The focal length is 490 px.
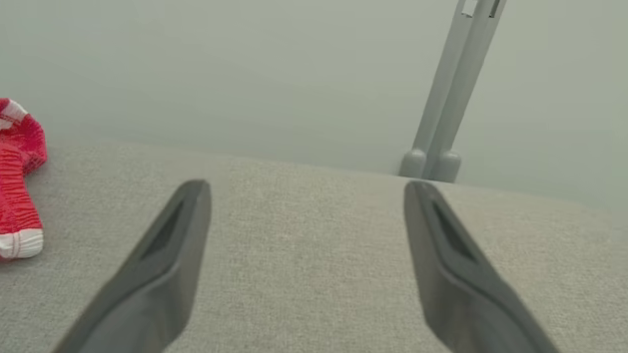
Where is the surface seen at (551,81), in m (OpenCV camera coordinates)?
(0.366, -0.148, 0.754)

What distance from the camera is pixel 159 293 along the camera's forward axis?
0.081m

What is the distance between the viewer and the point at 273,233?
336 millimetres

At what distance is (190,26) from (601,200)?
75.8 centimetres

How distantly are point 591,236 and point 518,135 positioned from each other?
40.5cm

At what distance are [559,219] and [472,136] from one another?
369 millimetres

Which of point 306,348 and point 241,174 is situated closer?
point 306,348

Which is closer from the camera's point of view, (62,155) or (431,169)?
(62,155)

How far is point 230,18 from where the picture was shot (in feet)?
2.143

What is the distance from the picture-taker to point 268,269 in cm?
30.5

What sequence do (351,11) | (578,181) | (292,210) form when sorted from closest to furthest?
(292,210)
(351,11)
(578,181)

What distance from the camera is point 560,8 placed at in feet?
2.291

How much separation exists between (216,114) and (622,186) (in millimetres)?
714

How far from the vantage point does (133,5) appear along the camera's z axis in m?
0.630

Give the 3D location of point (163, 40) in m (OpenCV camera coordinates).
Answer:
(-0.207, -0.190, 0.657)

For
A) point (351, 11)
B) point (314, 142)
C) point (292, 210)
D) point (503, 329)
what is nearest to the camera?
point (503, 329)

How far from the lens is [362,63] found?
27.74 inches

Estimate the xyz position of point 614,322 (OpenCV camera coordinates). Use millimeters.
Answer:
(199, 96, 325)

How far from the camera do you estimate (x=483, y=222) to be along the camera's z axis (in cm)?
40.8

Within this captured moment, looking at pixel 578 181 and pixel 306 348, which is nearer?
pixel 306 348

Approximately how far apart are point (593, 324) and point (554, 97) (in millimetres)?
538

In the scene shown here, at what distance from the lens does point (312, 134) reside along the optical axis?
2.471ft

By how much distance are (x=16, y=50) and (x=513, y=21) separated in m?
0.703
